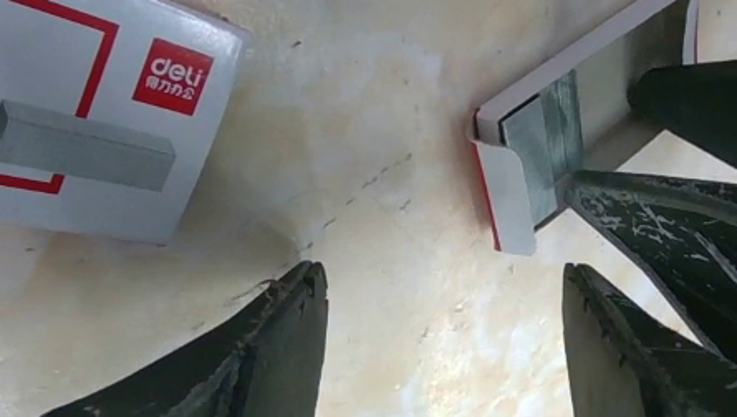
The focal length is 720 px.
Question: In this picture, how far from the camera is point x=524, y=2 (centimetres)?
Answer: Approx. 15.9 centimetres

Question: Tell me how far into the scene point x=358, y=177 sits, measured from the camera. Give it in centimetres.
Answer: Approx. 15.4 centimetres

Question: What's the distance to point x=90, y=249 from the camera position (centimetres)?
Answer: Approx. 12.9 centimetres

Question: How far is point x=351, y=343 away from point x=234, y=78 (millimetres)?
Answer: Approx. 82 millimetres

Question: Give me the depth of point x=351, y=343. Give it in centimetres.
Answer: Approx. 17.7 centimetres

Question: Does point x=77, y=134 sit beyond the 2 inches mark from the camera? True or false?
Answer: True

